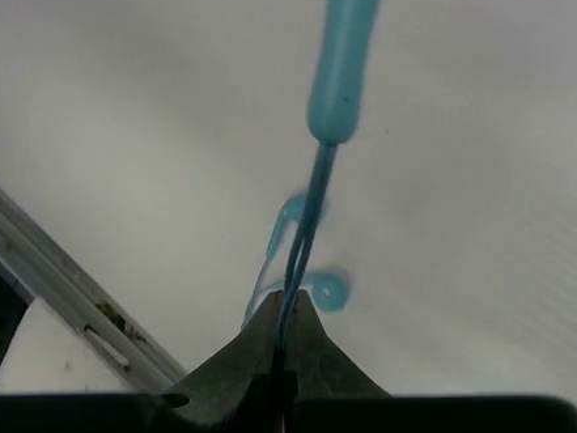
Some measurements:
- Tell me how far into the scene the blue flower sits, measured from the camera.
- I can't find the blue flower in this picture.
